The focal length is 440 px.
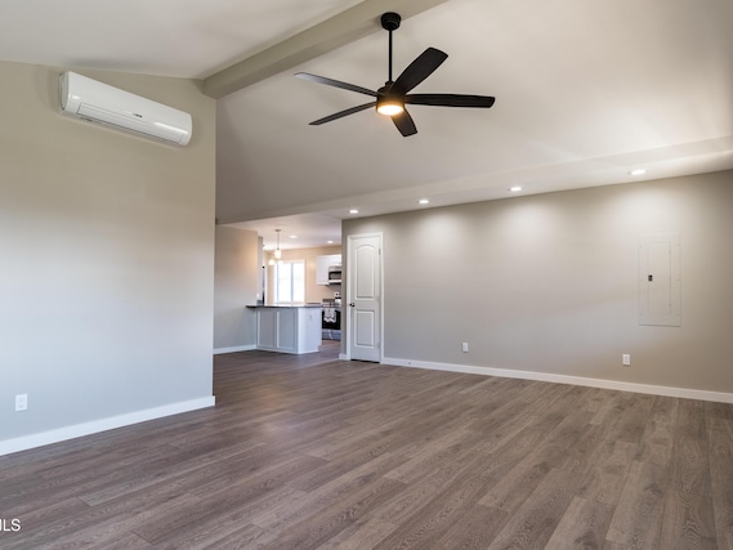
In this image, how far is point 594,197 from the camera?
5.37 m

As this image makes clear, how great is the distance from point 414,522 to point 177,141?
3.63 meters

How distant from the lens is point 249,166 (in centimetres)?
615

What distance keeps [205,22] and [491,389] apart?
15.0 ft

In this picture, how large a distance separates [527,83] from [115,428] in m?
4.54

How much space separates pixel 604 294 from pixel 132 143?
5.33 metres

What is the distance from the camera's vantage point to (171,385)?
13.3ft

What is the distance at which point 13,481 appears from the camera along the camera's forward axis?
8.64ft

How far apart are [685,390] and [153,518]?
5.25 m

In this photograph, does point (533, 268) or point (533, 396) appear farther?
point (533, 268)

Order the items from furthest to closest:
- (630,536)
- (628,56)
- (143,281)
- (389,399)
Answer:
1. (389,399)
2. (143,281)
3. (628,56)
4. (630,536)

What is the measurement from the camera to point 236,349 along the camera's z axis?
8.53 meters

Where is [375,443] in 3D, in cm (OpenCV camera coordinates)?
(7, 128, 331)

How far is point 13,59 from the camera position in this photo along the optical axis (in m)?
3.13

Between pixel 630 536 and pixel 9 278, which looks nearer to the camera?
pixel 630 536

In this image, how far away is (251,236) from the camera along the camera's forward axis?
29.7ft

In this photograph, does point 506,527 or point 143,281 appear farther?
point 143,281

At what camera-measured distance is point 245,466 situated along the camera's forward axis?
9.38 ft

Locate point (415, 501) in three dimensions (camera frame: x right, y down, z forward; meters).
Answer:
(0.27, 1.25, 2.40)

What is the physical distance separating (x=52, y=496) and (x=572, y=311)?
5368mm

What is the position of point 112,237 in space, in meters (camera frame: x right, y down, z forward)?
(-2.13, -0.31, 3.66)

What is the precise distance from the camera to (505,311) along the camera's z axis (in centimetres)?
599

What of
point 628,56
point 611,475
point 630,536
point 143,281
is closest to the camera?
point 630,536
